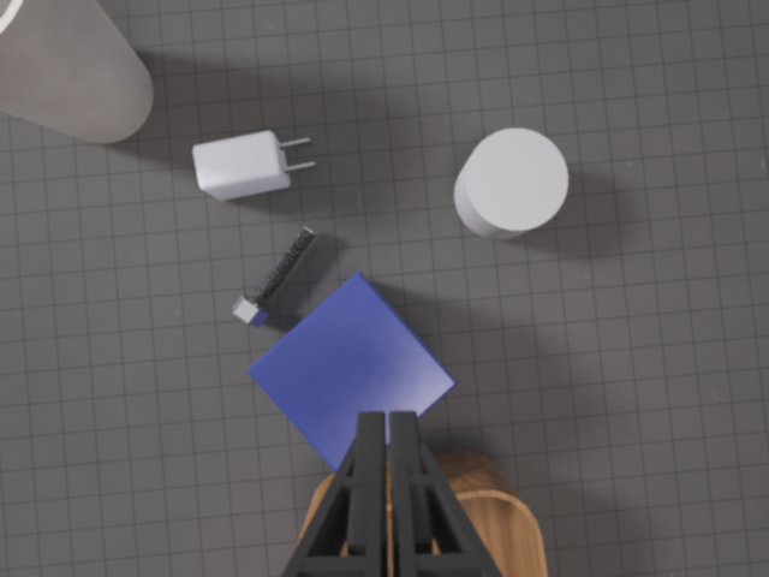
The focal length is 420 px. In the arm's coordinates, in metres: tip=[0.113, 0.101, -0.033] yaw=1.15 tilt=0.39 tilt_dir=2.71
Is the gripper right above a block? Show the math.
Block: pixel (350, 369)
Where the gripper would land: (385, 382)
Error right in the picture ≈ -0.014 m
Error up in the picture ≈ 0.006 m
Picture right, in the arm's axes = (cos(yaw), sin(yaw)) = (cos(1.15), sin(1.15)) = (0.408, 0.913)
Picture up, in the arm's axes = (-sin(yaw), cos(yaw)) = (-0.913, 0.408)
Move = error right · picture right + error up · picture up = -0.014 · (0.408, 0.913) + 0.006 · (-0.913, 0.408) = (-0.011, -0.010) m
Target = tip + move = (0.113, 0.101) + (-0.011, -0.010) = (0.102, 0.091) m
Distance to move = √((-0.011)² + (-0.010)²) = 0.015 m
Lined up (within 0.02 m)? 0.015 < 0.02, so yes
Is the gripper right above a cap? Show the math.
Cap: pixel (511, 184)
Where the gripper would land: (385, 382)
Error right in the picture ≈ 0.063 m
Error up in the picture ≈ 0.087 m
Picture right, in the arm's axes = (cos(yaw), sin(yaw)) = (cos(1.15), sin(1.15)) = (0.408, 0.913)
Picture up, in the arm's axes = (-sin(yaw), cos(yaw)) = (-0.913, 0.408)
Move = error right · picture right + error up · picture up = 0.063 · (0.408, 0.913) + 0.087 · (-0.913, 0.408) = (-0.054, 0.093) m
Target = tip + move = (0.113, 0.101) + (-0.054, 0.093) = (0.059, 0.194) m
Distance to move = √((-0.054)² + 0.093²) = 0.108 m
Lined up (within 0.02 m)? 0.108 ≥ 0.02, so no
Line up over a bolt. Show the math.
Bolt: pixel (270, 285)
Where the gripper would land: (385, 382)
Error right in the picture ≈ -0.058 m
Error up in the picture ≈ 0.042 m
Picture right, in the arm's axes = (cos(yaw), sin(yaw)) = (cos(1.15), sin(1.15)) = (0.408, 0.913)
Picture up, in the arm's axes = (-sin(yaw), cos(yaw)) = (-0.913, 0.408)
Move = error right · picture right + error up · picture up = -0.058 · (0.408, 0.913) + 0.042 · (-0.913, 0.408) = (-0.062, -0.036) m
Target = tip + move = (0.113, 0.101) + (-0.062, -0.036) = (0.051, 0.065) m
Distance to move = √((-0.062)² + (-0.036)²) = 0.072 m
Lined up already (within 0.02 m)? 0.072 ≥ 0.02, so no
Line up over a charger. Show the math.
Charger: pixel (245, 165)
Where the gripper would land: (385, 382)
Error right in the picture ≈ -0.066 m
Error up in the picture ≈ 0.100 m
Picture right, in the arm's axes = (cos(yaw), sin(yaw)) = (cos(1.15), sin(1.15)) = (0.408, 0.913)
Picture up, in the arm's axes = (-sin(yaw), cos(yaw)) = (-0.913, 0.408)
Move = error right · picture right + error up · picture up = -0.066 · (0.408, 0.913) + 0.100 · (-0.913, 0.408) = (-0.118, -0.019) m
Target = tip + move = (0.113, 0.101) + (-0.118, -0.019) = (-0.005, 0.082) m
Distance to move = √((-0.118)² + (-0.019)²) = 0.120 m
Lined up already (within 0.02 m)? 0.120 ≥ 0.02, so no
